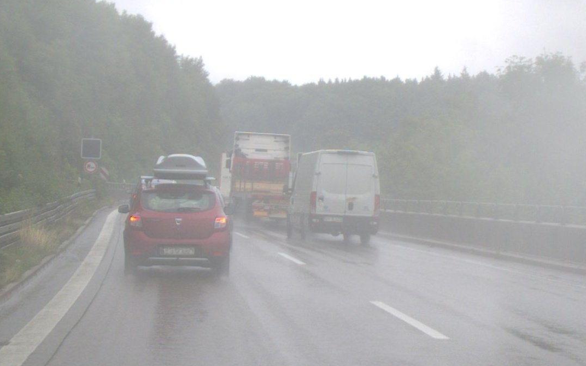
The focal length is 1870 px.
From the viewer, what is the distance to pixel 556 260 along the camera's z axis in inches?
1492

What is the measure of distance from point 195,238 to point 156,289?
0.99m

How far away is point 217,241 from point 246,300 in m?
4.88

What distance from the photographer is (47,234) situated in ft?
113

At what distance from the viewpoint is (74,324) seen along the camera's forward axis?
1958cm

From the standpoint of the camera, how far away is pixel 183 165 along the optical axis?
29279 millimetres

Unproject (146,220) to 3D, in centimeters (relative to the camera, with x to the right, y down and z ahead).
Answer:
(-229, 58, 2914)

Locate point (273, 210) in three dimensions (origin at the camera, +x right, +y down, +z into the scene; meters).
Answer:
(-0.74, 1.00, 69.10)

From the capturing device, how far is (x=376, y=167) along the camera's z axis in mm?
51007

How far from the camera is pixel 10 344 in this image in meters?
17.4

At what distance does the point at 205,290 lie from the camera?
29067mm

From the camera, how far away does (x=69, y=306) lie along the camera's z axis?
73.4ft

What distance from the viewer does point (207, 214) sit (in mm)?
29018

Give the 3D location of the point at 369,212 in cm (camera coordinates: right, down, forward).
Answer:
(208, 79, 5090)
